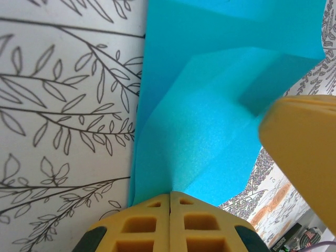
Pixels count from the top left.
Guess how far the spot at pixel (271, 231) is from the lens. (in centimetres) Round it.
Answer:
29
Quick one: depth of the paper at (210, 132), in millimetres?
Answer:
90
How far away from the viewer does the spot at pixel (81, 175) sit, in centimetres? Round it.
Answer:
6
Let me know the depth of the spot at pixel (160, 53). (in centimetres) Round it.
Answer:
6
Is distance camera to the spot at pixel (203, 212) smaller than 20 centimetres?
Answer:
yes
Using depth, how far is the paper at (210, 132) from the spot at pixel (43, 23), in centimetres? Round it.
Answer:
7
